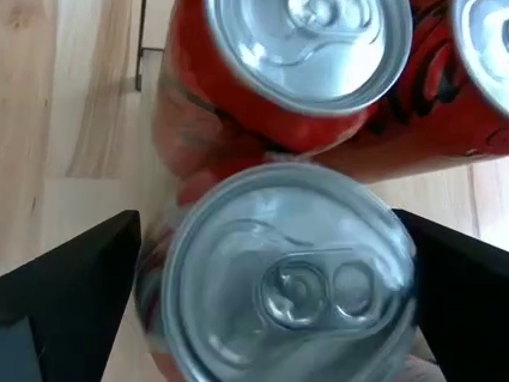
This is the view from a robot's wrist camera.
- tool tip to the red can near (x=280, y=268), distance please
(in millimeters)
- 26 mm.
